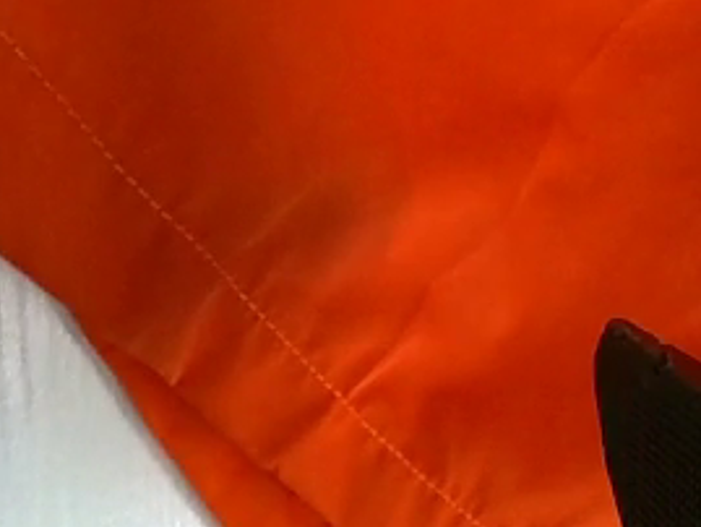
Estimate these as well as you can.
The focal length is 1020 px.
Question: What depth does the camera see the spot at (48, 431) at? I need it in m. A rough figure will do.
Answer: 0.17 m

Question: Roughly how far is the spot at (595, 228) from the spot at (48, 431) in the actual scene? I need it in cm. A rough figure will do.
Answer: 13 cm

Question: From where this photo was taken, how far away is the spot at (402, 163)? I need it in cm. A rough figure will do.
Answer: 19 cm

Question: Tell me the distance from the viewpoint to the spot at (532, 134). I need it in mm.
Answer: 224 mm

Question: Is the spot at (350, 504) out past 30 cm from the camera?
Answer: no

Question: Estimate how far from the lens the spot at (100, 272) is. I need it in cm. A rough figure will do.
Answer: 14 cm

